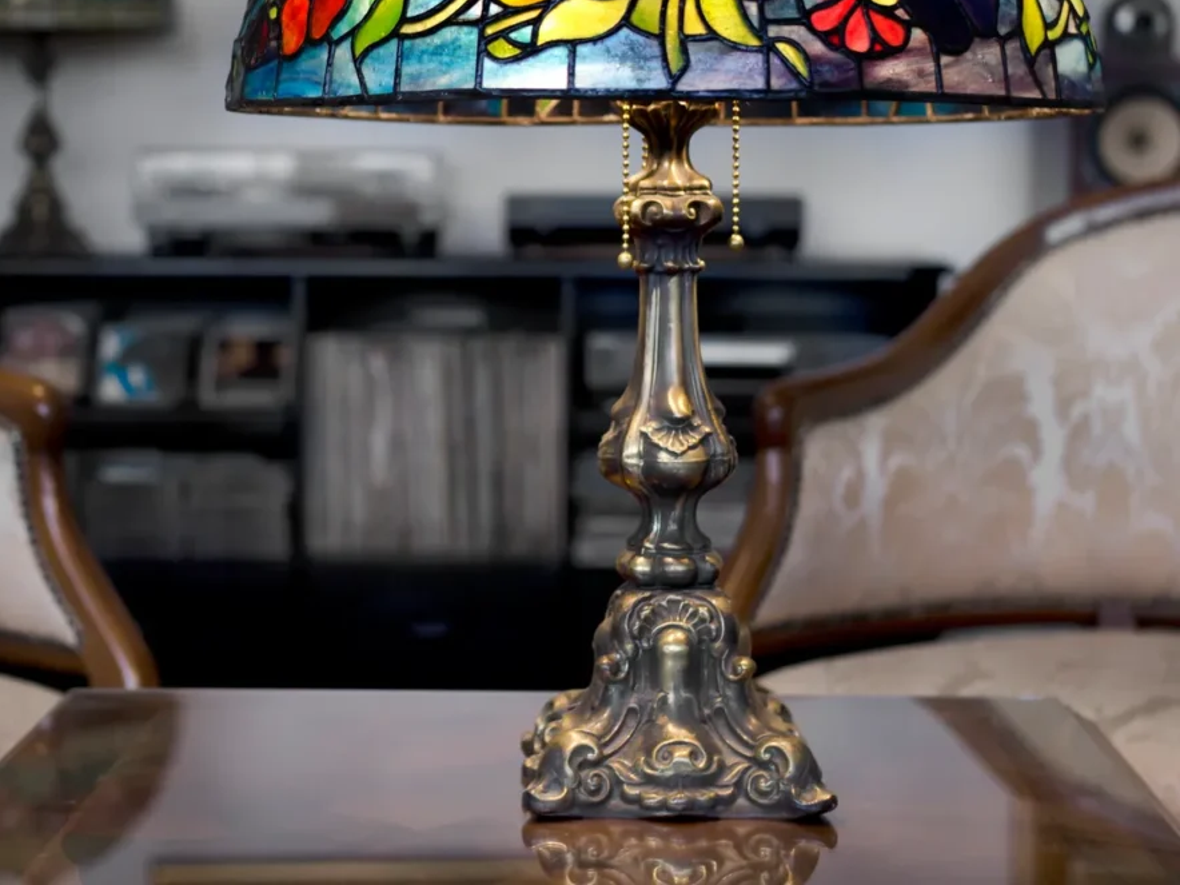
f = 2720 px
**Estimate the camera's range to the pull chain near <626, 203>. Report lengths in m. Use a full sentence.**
The z-distance from the camera to the pull chain near <626, 203> is 1.56 m.

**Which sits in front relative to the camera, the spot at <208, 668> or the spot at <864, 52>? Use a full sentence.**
Between the spot at <208, 668> and the spot at <864, 52>, the one closer to the camera is the spot at <864, 52>.

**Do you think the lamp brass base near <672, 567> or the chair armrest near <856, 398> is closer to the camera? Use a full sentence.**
Weighing the lamp brass base near <672, 567> against the chair armrest near <856, 398> for camera distance, the nearer is the lamp brass base.

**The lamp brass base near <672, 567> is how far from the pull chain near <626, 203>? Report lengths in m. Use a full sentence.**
The straight-line distance between the pull chain near <626, 203> and the lamp brass base near <672, 567> is 0.21 m.

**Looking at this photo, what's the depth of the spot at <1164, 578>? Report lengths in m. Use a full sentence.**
The camera's distance to the spot at <1164, 578> comes out to 2.26 m.

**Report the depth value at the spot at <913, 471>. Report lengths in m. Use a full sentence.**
Along the camera's viewing axis, the spot at <913, 471> is 2.21 m out.

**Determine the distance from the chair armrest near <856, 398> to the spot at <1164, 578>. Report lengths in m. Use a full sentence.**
Taking depth into account, the chair armrest near <856, 398> and the spot at <1164, 578> are 0.31 m apart.

